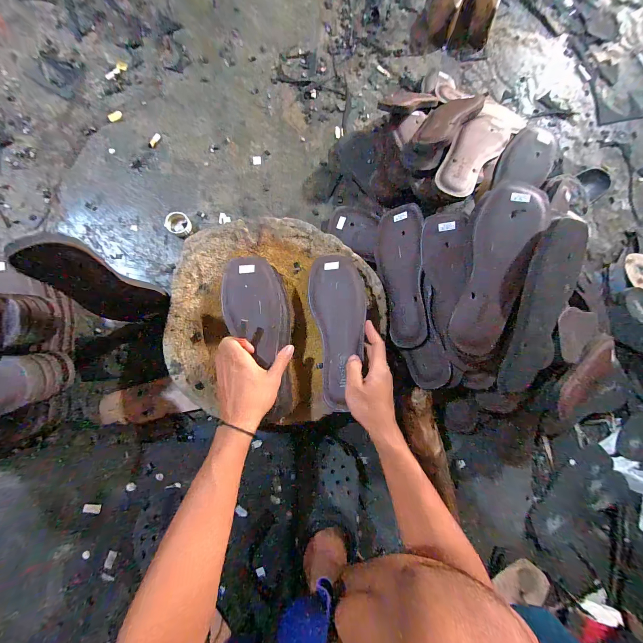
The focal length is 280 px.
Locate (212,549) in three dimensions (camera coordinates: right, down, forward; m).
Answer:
(-0.114, 0.237, 0.290)

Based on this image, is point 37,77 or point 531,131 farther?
point 37,77

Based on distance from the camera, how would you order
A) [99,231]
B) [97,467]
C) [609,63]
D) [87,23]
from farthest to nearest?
1. [609,63]
2. [87,23]
3. [99,231]
4. [97,467]

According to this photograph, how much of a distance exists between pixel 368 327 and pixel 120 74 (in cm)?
71.9

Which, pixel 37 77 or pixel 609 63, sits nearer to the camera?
pixel 37 77

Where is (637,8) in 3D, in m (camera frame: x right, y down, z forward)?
(0.854, -0.846, 0.755)

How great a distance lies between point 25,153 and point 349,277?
655 millimetres

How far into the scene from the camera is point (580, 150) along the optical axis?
684 mm

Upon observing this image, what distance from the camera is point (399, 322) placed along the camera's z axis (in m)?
0.489

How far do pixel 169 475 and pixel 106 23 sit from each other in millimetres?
896

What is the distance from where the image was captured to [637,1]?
2.487ft

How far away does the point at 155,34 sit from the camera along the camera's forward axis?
0.578 metres

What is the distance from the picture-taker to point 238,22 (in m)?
0.607

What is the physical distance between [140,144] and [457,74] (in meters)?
0.749

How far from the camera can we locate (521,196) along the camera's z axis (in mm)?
385

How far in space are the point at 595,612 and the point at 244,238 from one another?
892 mm

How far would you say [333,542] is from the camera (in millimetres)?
437

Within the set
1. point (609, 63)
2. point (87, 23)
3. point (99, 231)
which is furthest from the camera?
point (609, 63)

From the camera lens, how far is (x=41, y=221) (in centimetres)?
50.4

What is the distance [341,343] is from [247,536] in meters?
0.364

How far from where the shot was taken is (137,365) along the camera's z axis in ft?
1.664

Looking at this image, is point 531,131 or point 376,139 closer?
point 531,131

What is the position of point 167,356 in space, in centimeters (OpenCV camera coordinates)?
(-24.1, 5.4, 43.7)
